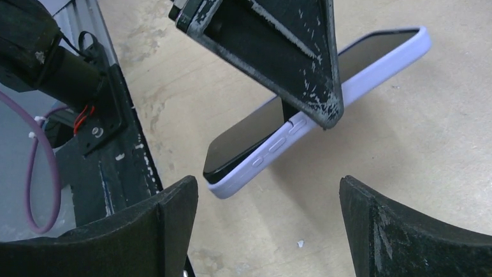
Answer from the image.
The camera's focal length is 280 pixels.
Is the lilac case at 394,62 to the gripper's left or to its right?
Right.

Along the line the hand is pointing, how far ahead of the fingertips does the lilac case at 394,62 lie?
0.042 metres.

